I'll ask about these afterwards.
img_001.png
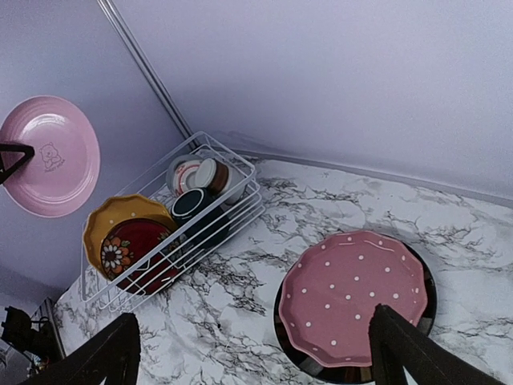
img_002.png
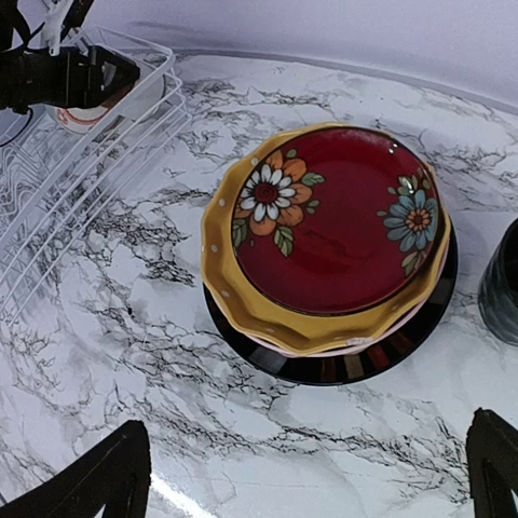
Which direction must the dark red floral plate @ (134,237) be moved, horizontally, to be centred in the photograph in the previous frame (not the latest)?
Right.
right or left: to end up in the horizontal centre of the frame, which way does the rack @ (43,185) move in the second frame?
Right.
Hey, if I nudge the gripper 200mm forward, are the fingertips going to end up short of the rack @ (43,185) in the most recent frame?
Yes.
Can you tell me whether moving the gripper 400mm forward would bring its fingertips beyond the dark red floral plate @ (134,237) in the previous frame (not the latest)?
Yes.
